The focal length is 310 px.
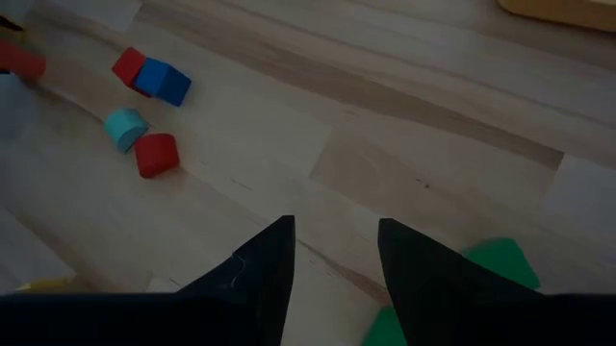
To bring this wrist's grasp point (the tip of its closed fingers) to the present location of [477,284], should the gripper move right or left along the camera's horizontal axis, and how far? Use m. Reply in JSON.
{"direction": "right", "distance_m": 0.022}

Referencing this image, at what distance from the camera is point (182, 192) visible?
0.285 meters

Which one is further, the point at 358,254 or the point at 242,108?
the point at 242,108

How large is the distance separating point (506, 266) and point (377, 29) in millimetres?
200

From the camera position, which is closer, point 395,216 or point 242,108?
point 395,216

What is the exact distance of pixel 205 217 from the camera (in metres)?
0.274

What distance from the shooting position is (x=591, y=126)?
0.205m

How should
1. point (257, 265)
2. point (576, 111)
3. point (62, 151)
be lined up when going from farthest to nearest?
point (62, 151) > point (576, 111) > point (257, 265)

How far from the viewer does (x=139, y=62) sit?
0.289m

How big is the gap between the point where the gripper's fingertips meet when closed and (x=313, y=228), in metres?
0.138

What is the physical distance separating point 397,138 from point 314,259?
0.112 meters

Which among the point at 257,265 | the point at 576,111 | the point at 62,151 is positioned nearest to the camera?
the point at 257,265

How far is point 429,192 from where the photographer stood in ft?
0.740

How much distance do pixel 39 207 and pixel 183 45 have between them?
0.231m

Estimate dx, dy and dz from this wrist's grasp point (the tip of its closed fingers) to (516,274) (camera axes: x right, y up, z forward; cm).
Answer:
(10.6, -3.8, 6.7)

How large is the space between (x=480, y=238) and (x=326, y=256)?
0.108 m

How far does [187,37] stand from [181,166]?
135 millimetres

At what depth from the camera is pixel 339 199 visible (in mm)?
243

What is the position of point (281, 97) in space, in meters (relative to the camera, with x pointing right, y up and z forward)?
(-0.025, 0.067, 0.274)

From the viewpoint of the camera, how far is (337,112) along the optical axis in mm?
257

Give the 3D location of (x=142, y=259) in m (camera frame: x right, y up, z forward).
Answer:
(-0.152, -0.077, 0.284)

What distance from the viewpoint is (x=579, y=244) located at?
0.639ft

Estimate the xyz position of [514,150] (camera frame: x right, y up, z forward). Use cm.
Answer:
(14.1, 1.7, 21.5)

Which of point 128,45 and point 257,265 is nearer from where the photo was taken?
point 257,265

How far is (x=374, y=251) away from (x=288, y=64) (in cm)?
17.4

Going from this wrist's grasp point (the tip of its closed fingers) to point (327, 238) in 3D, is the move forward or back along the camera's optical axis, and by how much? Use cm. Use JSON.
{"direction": "forward", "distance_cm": 13.1}

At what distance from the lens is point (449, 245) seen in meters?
0.216
